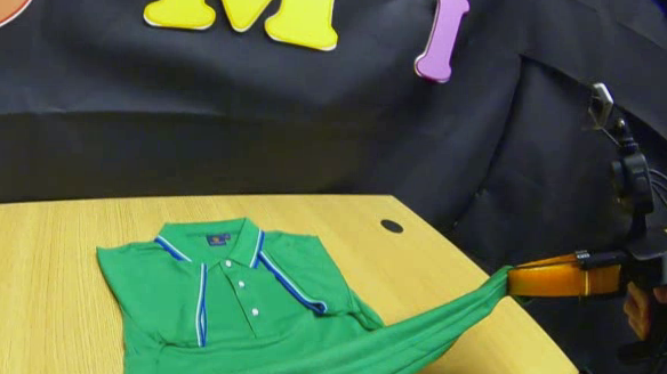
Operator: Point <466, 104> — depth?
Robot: Approx. 88.7 centimeters
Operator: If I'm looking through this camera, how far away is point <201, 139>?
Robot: Approx. 56.9 centimeters
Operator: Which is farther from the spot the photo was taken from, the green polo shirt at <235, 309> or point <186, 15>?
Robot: Point <186, 15>
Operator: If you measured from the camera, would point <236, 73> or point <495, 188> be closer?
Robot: Point <236, 73>
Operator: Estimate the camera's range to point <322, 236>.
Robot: Approx. 62.0 centimeters
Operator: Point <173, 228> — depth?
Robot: Approx. 48.3 centimeters
